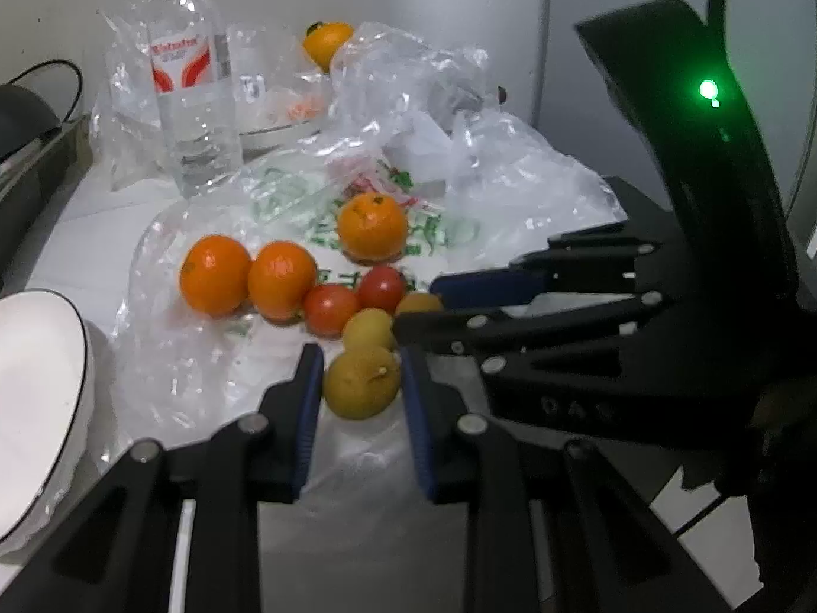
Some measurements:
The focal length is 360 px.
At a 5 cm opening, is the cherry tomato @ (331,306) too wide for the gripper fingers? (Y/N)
N

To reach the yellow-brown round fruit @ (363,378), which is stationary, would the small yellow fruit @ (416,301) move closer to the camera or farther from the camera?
Closer

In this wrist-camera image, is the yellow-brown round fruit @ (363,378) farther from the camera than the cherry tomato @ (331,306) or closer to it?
Closer

